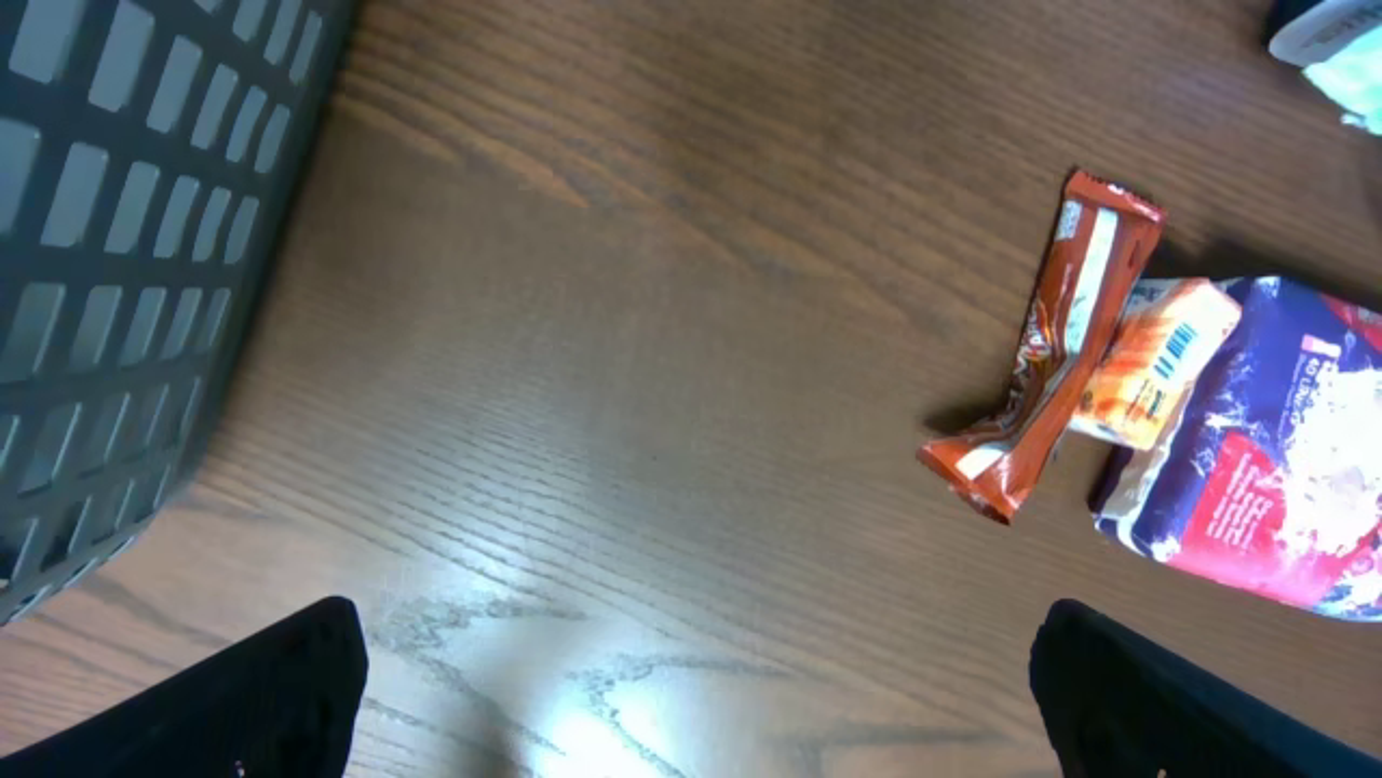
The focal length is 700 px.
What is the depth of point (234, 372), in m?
0.323
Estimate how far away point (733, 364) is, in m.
0.338
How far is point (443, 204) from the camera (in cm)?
32.2
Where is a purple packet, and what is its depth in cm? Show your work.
Pixel: (1244, 504)
Endpoints: (1227, 585), (1327, 297)
Size in pixels = √((1327 - 1227)² + (585 - 297)²) = 305 px
Physical size ≈ 13.2 cm
Depth = focal length × physical size / size in pixels = 700 × 13.2 / 305 = 30.3 cm
